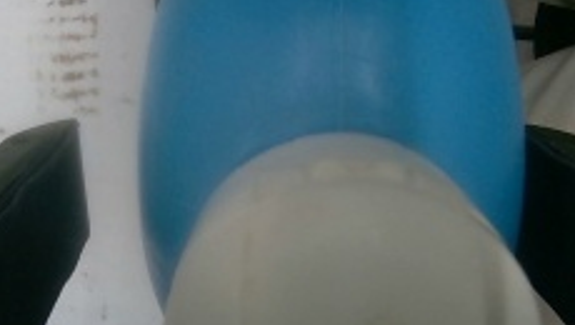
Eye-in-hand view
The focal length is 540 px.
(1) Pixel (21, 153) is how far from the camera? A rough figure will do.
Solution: 85 millimetres
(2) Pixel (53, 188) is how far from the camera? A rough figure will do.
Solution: 88 millimetres
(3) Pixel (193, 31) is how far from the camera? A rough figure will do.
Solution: 85 millimetres
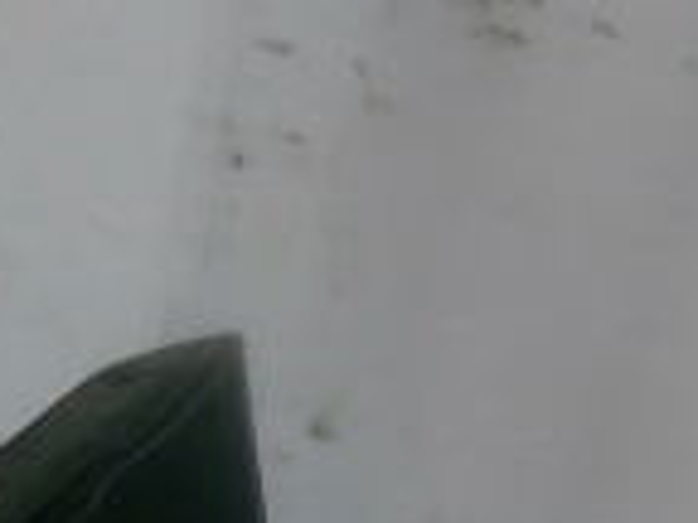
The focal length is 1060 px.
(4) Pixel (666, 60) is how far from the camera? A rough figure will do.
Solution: 263 millimetres
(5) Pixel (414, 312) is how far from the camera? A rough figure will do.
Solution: 289 millimetres
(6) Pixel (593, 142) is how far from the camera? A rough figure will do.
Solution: 270 millimetres
